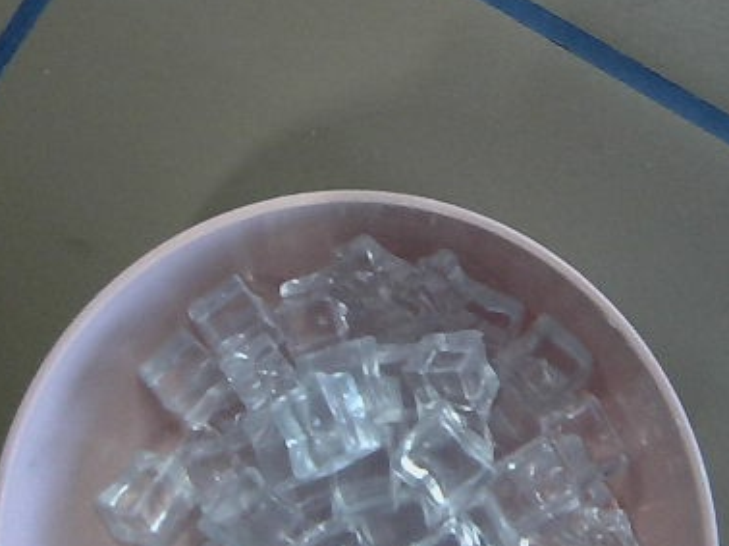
Width across the ice seen at [143, 506], please. Tell me briefly.
The ice seen at [143, 506]: about 31 mm.
I'd like the distance from the camera to the ice seen at [143, 506]. Tell me briefly.
That's 299 mm.
